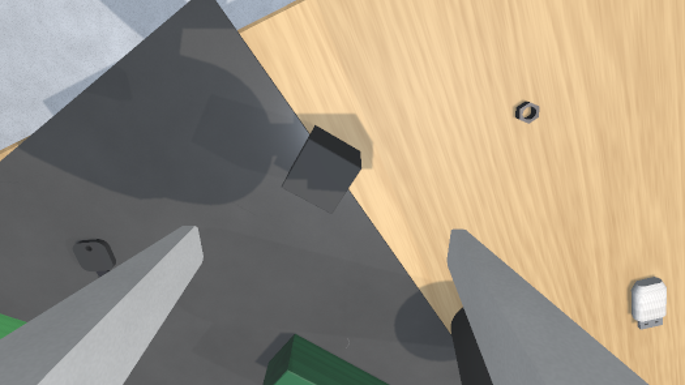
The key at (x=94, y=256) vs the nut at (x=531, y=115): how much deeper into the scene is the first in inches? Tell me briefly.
Depth difference is 1.6 inches.
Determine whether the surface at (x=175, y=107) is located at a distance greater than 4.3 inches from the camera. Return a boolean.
True
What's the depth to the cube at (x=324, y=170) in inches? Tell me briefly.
6.1 inches.
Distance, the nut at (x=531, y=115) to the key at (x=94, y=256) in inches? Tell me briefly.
That's roughly 10.6 inches.
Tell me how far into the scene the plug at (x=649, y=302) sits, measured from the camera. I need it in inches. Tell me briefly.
About 8.2 inches.
